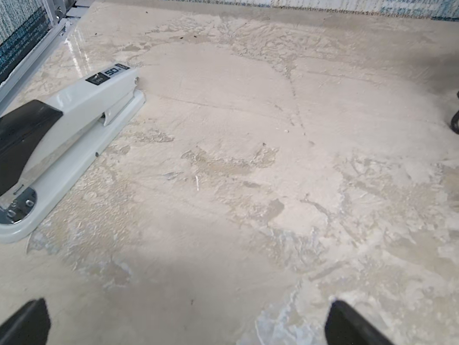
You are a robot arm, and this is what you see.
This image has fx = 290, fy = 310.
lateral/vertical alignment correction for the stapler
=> 0.098 m left and 0.006 m up.
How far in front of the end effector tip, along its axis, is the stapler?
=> 0.085 m or so.
